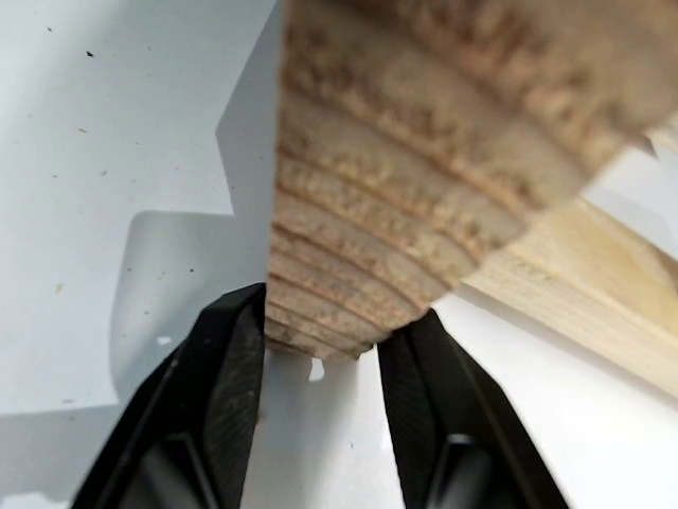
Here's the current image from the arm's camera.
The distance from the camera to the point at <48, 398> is 7.7 centimetres.
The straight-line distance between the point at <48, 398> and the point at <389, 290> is 8.5 centimetres.
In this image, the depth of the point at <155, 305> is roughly 9.0 centimetres.
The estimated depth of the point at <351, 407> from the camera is 9.6 centimetres.
